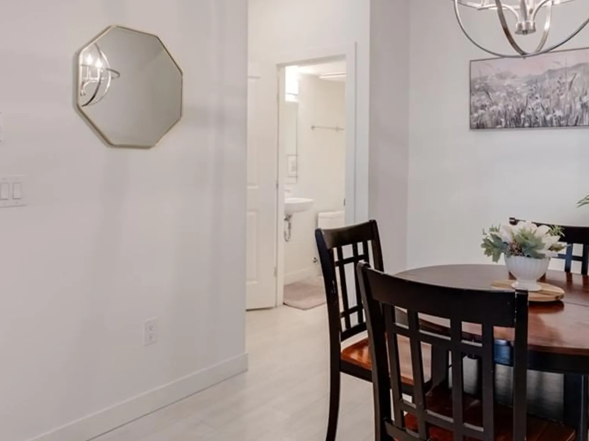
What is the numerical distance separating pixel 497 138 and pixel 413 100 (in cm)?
77

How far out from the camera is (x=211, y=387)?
301cm

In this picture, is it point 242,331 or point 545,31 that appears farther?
point 242,331

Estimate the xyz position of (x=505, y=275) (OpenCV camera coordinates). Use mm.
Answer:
(910, 209, 2276)

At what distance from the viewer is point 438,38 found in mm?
3978

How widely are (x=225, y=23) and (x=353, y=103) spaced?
4.26ft

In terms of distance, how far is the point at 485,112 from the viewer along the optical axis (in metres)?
3.77

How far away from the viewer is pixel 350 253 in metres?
2.83

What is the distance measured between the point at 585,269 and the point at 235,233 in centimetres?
180

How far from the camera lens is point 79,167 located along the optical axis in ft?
7.55

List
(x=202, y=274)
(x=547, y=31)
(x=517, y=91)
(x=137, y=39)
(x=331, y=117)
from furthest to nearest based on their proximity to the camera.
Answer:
1. (x=331, y=117)
2. (x=517, y=91)
3. (x=202, y=274)
4. (x=137, y=39)
5. (x=547, y=31)

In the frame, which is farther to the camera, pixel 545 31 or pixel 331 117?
pixel 331 117

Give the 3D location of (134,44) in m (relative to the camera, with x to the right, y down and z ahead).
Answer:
(-0.74, -0.85, 2.41)

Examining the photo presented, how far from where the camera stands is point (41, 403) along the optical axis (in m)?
2.31

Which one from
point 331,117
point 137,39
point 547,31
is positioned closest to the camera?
point 547,31

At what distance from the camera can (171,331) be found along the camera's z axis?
2792 millimetres

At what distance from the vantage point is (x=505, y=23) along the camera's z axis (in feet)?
6.38

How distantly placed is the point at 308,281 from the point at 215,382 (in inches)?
100

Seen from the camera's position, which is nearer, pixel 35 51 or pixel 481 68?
pixel 35 51

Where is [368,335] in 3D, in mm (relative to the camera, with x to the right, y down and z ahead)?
(216, 306, 1541)

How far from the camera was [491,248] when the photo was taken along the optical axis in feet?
6.49

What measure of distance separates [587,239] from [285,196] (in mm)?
2982

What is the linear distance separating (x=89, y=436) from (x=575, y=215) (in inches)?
121
